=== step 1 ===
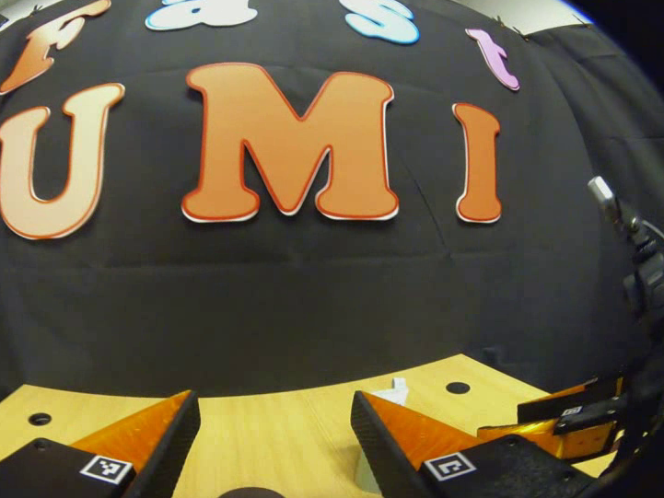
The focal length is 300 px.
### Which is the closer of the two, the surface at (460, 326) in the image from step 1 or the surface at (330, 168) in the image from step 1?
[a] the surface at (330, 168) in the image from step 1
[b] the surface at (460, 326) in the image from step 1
a

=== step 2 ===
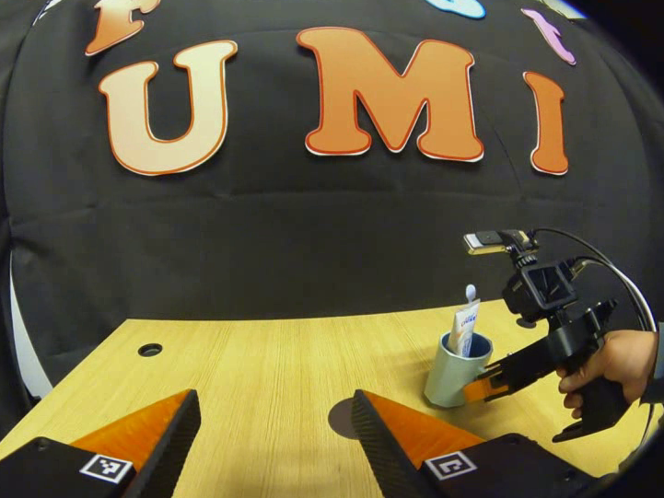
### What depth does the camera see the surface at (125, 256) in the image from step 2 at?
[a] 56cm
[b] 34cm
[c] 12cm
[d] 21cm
a

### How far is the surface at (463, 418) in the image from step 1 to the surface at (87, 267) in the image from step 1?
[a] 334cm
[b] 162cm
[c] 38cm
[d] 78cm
d

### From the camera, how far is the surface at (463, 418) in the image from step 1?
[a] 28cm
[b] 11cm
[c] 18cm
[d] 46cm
d

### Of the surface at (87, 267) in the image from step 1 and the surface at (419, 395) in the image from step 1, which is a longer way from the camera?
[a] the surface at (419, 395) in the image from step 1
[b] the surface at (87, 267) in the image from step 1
a

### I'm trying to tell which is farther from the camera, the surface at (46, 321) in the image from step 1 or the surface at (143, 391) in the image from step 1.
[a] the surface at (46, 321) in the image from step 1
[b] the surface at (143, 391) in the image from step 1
b

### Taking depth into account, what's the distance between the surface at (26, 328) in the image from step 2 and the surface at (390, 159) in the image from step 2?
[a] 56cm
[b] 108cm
b

